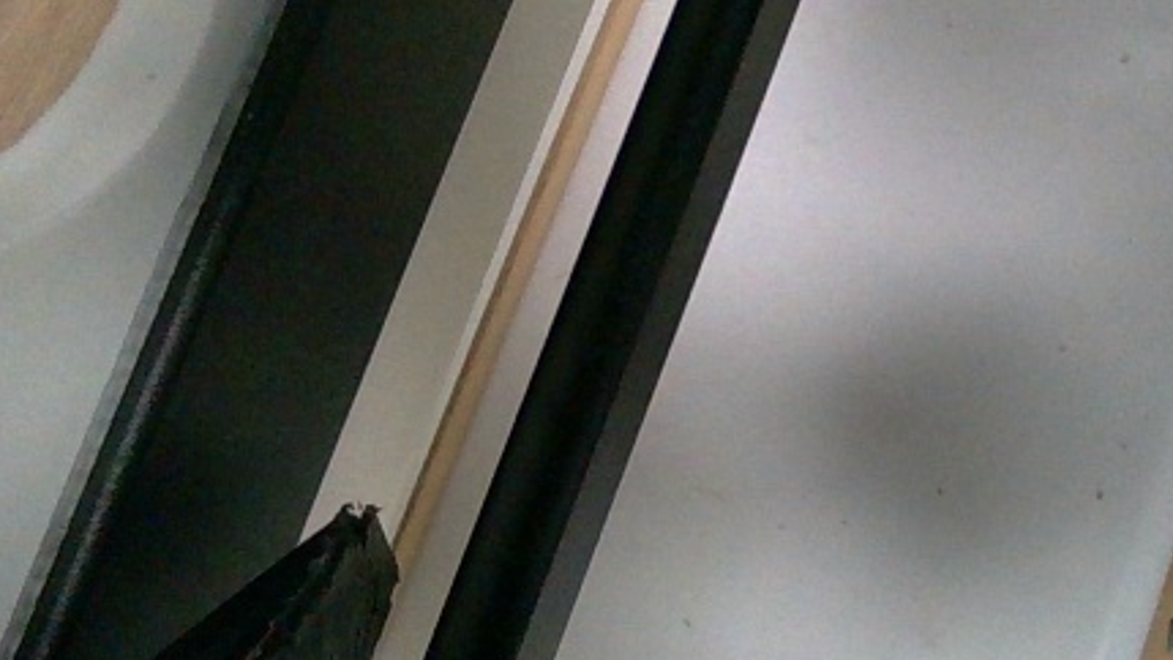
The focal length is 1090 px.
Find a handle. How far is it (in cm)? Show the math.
Location: (661, 230)
Edge pixels: (577, 262), (685, 302)
Span in the image = sqrt((685 - 577)^2 + (302 - 262)^2) = 115 px
True span: about 1.0 cm
Depth = focal length * true span / span in the image = 1090 * 1.0 / 115 = 9.5 cm
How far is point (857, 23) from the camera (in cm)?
26.9
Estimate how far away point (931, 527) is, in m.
0.246
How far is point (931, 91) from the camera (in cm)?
26.3
